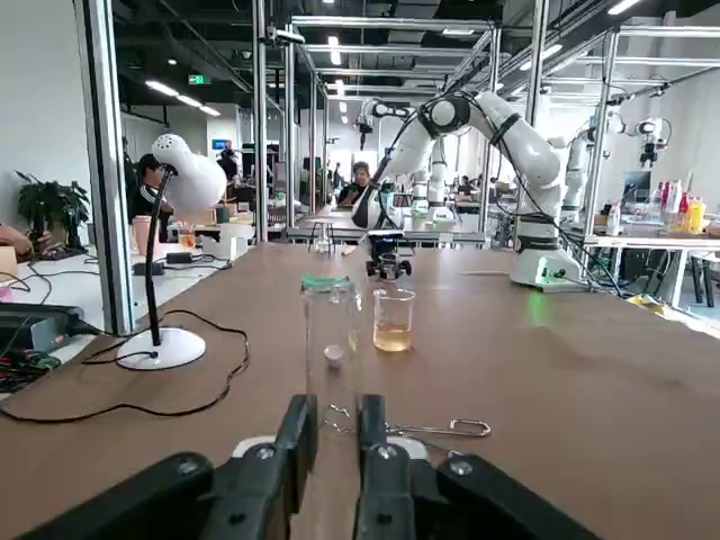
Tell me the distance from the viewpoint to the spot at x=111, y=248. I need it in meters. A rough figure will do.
0.77
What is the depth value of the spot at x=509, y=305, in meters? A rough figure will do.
1.09
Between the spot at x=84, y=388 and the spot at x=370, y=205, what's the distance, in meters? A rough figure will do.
1.02
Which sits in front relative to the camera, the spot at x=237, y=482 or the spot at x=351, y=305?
spot at x=237, y=482
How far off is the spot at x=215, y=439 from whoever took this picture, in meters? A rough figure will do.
0.50
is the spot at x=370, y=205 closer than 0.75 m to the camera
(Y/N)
N.
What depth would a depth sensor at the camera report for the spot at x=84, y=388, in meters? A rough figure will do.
0.61
